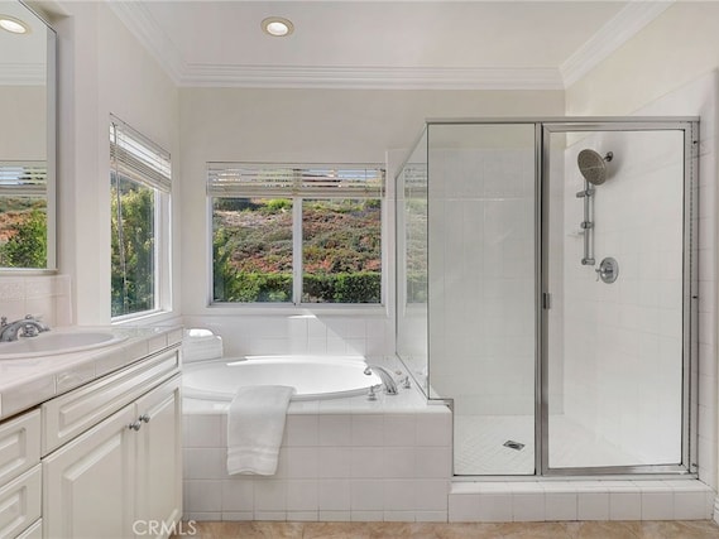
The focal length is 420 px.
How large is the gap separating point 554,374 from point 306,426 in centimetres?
135

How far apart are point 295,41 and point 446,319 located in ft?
6.52

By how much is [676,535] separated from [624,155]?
1828 mm

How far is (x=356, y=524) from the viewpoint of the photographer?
187cm

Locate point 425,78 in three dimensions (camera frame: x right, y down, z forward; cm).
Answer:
(47, -136, 306)

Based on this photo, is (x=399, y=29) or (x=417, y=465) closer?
(x=417, y=465)

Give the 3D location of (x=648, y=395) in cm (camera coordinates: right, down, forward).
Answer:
(152, 66, 230)

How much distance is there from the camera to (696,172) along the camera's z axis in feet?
6.74

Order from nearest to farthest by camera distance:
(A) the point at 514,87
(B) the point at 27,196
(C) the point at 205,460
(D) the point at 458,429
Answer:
1. (B) the point at 27,196
2. (C) the point at 205,460
3. (D) the point at 458,429
4. (A) the point at 514,87

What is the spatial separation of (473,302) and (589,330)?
2.26 ft

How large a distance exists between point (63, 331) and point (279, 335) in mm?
1654

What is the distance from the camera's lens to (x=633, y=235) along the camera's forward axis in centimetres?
237

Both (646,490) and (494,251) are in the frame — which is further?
(494,251)

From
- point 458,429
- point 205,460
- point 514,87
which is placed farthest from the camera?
point 514,87

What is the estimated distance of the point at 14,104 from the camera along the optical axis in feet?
4.92

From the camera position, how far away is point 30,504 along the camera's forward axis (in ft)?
2.84

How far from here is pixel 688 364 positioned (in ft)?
6.81

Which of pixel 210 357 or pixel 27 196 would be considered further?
pixel 210 357

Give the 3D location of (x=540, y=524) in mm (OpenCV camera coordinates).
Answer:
(793, 1125, 1906)

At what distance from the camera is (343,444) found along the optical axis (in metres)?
1.89

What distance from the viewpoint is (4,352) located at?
3.90 feet

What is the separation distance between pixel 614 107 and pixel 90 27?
284cm

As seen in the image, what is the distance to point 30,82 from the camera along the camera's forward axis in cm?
157
